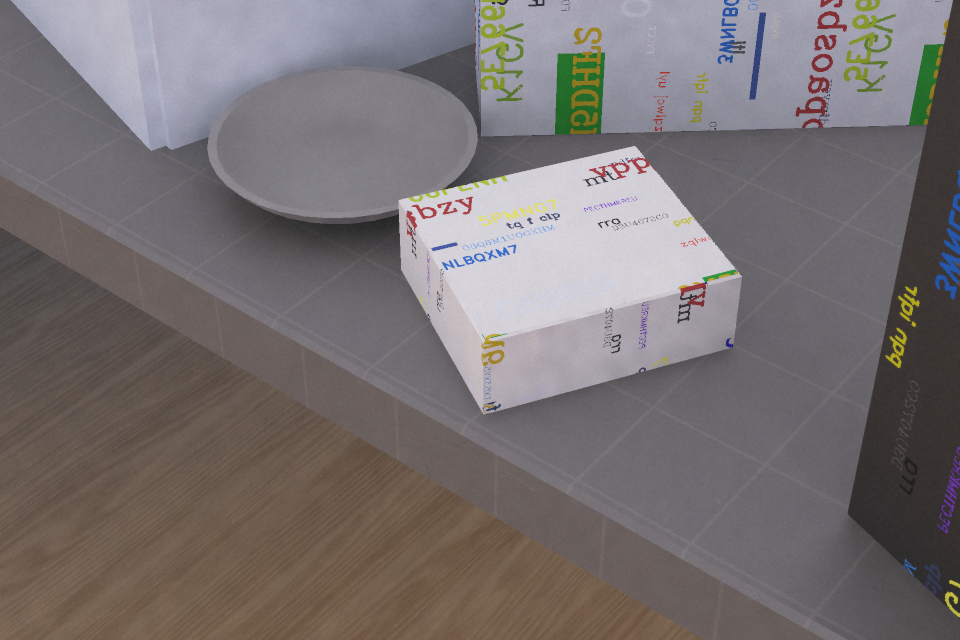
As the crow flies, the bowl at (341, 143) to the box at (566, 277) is 13.1 cm.
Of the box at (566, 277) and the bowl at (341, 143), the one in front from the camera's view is the box.
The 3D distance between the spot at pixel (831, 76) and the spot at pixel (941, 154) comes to 21.7 cm.
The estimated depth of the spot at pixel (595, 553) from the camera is 46.5 cm.
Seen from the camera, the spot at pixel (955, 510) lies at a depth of 40.8 cm.
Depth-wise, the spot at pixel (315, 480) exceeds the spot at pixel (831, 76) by 73.2 cm.
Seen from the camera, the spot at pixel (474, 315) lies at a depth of 47.0 cm.
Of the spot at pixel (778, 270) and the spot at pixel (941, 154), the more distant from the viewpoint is the spot at pixel (778, 270).
